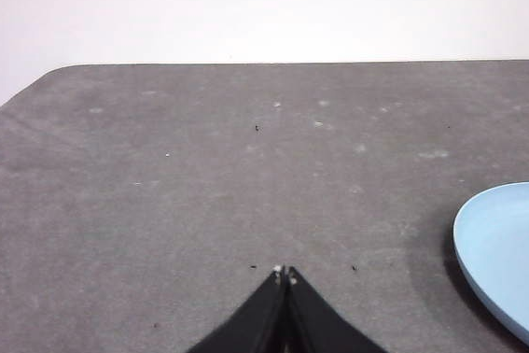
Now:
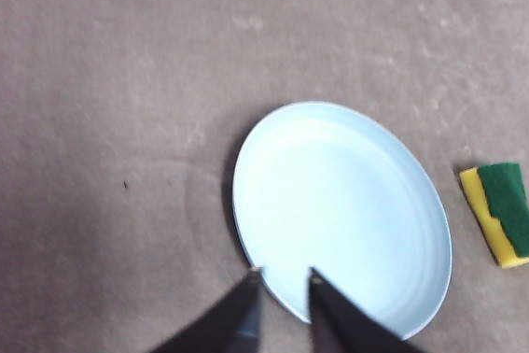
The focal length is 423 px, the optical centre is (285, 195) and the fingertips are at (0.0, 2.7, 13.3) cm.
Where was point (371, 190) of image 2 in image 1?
out of view
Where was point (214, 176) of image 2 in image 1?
[434, 258]
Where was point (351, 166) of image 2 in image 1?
out of view
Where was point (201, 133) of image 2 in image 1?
[413, 227]
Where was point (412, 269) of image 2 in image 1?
out of view
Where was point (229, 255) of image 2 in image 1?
[474, 324]
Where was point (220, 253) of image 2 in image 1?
[462, 322]
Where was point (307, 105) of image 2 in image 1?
[514, 185]
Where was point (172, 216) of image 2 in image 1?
[400, 290]
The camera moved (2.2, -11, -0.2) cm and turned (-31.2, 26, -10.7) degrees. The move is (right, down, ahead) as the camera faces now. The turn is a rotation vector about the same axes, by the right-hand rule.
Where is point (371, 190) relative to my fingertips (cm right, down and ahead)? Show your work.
Same point in image 1: out of view, so can't triangulate
Depth by eye: about 37.6 cm
Right of the camera = (x - centre x) * depth / focal length = (371 - 285) * 37.6 / 423 = 7.6 cm
Down from the camera = (y - centre y) * depth / focal length = (190 - 195) * 37.6 / 423 = -0.4 cm
From the fingertips = (right, down, depth) - fingertips = (7.6, -0.4, 37.6) - (0.0, 2.7, 13.3) = (7.6, -3.1, 24.3) cm
If I closed now, would that point be between the fingertips? no
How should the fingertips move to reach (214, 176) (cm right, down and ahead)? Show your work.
Same point in image 1: (434, 258)
Lens distortion: small
Corrected for the turn = (434, 258) rotated by (31.2, -26, 10.7) degrees = (244, 27)
Parallax in y = 27 - 176 = -149 px
Pixels from centre = 27 - 195 = -168 px
Depth = (focal length * move down - pixels from centre * move ahead) / parallax = (423 * (-11) - (-168) * (-0.2)) / (-149) = (-4653 - 33.6) / (-149) = -4686.6 / (-149) = 31.5 cm
Right of the camera = (x - centre x) * depth / focal length = (214 - 285) * 31.5 / 423 = -5.3 cm
Down from the camera = (y - centre y) * depth / focal length = (176 - 195) * 31.5 / 423 = -1.4 cm
From the fingertips = (right, down, depth) - fingertips = (-5.3, -1.4, 31.5) - (0.0, 2.7, 13.3) = (-5.3, -4.1, 18.2) cm
If I closed now, would that point be between the fingertips? no
